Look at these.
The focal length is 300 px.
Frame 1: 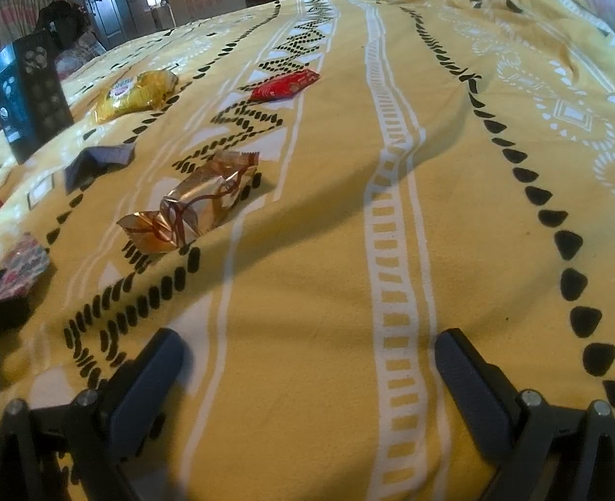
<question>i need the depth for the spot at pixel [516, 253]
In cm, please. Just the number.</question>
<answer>10.8</answer>
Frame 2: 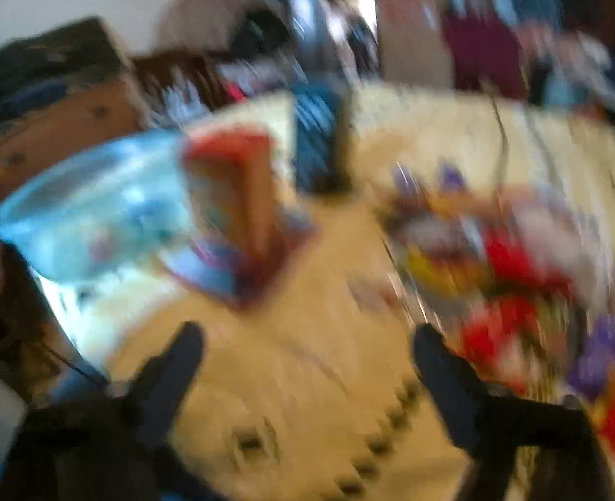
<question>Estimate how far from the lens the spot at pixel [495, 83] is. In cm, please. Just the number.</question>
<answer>117.7</answer>
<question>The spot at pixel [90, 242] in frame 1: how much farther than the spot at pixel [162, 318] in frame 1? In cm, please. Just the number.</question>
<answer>4.0</answer>
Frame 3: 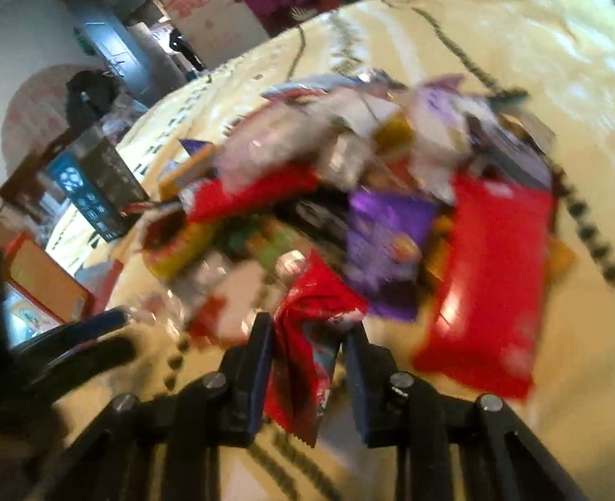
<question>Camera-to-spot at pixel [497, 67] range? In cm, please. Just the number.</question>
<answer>26.0</answer>
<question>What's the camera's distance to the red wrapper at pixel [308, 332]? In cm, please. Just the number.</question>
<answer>10.8</answer>
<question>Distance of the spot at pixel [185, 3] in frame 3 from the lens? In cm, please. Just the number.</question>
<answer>118.4</answer>
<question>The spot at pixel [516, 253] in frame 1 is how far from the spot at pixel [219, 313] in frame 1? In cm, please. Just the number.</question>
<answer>12.7</answer>
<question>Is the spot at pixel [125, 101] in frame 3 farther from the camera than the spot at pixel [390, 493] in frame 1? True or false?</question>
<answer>True.</answer>
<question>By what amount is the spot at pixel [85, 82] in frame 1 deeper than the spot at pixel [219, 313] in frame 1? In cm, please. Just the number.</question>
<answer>42.7</answer>
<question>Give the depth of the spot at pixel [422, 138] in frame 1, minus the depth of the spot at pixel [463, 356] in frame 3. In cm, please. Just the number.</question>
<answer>3.5</answer>
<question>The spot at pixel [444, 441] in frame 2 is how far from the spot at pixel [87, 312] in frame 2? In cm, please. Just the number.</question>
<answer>41.6</answer>
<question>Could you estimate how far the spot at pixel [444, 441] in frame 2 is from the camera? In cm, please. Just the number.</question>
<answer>18.3</answer>
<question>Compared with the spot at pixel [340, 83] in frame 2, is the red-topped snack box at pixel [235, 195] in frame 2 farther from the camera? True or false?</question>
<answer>False.</answer>
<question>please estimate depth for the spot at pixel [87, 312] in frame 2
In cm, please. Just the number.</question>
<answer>30.5</answer>
